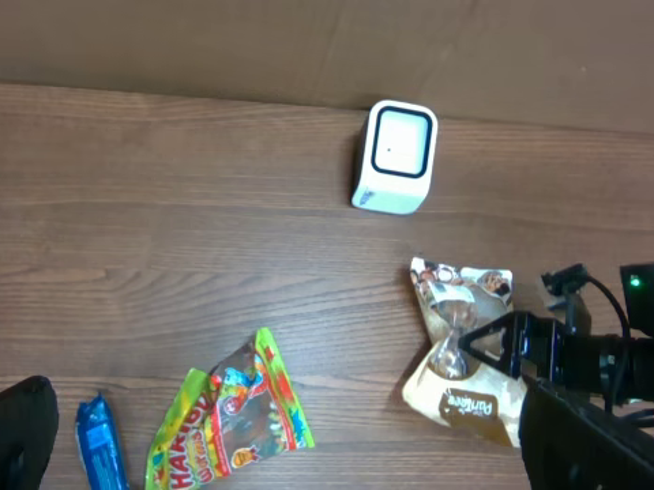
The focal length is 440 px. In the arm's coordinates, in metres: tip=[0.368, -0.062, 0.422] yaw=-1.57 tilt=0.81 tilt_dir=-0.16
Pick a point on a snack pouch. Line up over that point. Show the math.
Snack pouch: pixel (235, 421)
Spot straight below the gripper: (220, 403)
Error right in the image ≈ 0.016 m
Error up in the image ≈ -0.017 m
Image right, in the arm's axes = (cos(yaw), sin(yaw)) = (cos(-1.57), sin(-1.57)) = (0.001, -1.000)
Image up, in the arm's axes = (-sin(yaw), cos(yaw)) = (1.000, 0.001)
Move = error right × image right + error up × image up = 0.016 × (0.001, -1.000) + (-0.017) × (1.000, 0.001) = (-0.017, -0.016) m
Goal = tip + move = (0.368, -0.062) + (-0.017, -0.016) = (0.351, -0.078) m
Length of the move = √((-0.017)² + (-0.016)²) = 0.023 m
Lined up already (within 0.02 m)? 0.023 ≥ 0.02, so no
